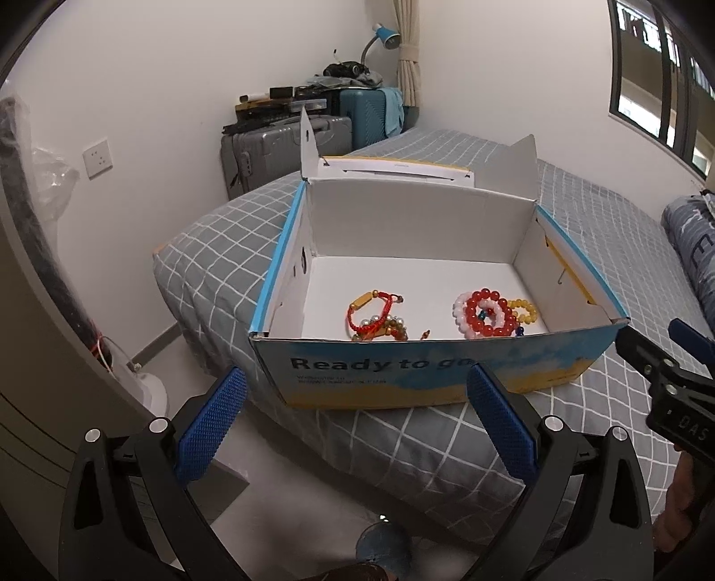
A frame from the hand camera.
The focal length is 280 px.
1. Give the range difference of pixel (401, 113) relative to pixel (142, 319).
Roughly 33.1 cm farther from the camera.
2. I'm trying to figure out if pixel (325, 439) or pixel (385, 61) is closer to the camera. Which?
Closer: pixel (325, 439)
3. How far is pixel (271, 457) from where the picture was taken?
It's about 68.8 cm away.
4. what's the real distance pixel (473, 484) to pixel (142, 319)
Approximately 107.6 cm.
